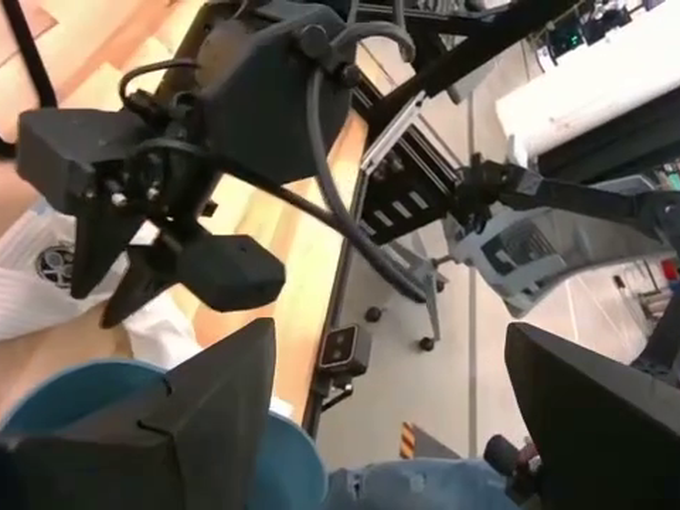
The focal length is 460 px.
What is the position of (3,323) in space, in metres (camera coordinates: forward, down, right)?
(0.294, 0.044, -0.214)

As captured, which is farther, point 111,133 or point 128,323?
point 128,323

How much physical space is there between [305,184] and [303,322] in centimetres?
23.5

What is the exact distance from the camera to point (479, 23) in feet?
2.789

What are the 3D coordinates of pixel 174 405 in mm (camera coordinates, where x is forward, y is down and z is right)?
(66, 22, -24)

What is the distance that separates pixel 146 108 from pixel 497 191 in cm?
105.4

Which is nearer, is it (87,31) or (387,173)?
(87,31)

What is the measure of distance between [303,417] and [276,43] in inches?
16.19

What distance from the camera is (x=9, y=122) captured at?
378 mm

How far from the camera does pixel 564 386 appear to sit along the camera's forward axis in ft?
0.267

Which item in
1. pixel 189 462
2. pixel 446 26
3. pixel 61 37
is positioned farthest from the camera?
pixel 446 26

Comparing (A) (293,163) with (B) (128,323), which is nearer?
(A) (293,163)

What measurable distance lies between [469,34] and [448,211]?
494 mm

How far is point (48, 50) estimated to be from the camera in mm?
436

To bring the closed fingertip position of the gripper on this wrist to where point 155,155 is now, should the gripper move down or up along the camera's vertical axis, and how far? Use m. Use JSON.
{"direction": "up", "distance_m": 0.071}

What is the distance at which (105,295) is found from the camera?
13.86 inches

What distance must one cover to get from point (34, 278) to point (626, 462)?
36.1cm

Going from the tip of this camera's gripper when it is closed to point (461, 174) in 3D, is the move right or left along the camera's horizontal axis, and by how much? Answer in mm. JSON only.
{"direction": "right", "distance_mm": 323}

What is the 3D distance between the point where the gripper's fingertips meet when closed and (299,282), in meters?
0.506

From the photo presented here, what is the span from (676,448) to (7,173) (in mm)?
426

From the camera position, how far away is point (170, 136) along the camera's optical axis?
0.250 m

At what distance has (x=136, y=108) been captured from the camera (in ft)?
0.860

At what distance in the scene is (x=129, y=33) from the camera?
532 mm

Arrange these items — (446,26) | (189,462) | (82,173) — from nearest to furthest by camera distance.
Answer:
(189,462) < (82,173) < (446,26)

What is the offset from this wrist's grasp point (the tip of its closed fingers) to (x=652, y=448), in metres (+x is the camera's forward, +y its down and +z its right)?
(-0.048, 0.006, 0.030)

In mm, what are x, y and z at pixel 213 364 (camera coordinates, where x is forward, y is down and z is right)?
(81, 19, -22)

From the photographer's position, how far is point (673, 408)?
0.209 feet
